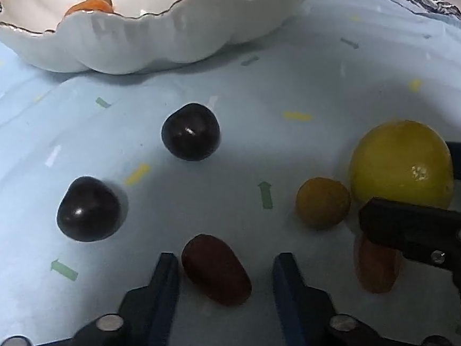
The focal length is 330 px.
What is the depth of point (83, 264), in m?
0.131
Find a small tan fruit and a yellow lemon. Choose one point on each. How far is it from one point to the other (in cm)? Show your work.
Small tan fruit: at (322, 203), depth ≈ 13.0 cm
Yellow lemon: at (402, 163), depth ≈ 11.1 cm
Gap in the image plane ≈ 3.2 cm
Depth gap = 13.0 − 11.1 = 1.9 cm
Distance = √(gap in the image plane² + depth gap²) = √(3.2² + 1.9²) = 3.7 cm
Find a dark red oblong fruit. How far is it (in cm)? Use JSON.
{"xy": [216, 270], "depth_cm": 11.7}
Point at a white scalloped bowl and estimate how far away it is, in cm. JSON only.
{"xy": [176, 40], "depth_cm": 17.0}
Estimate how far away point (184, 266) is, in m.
0.123
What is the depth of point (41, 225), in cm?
14.1
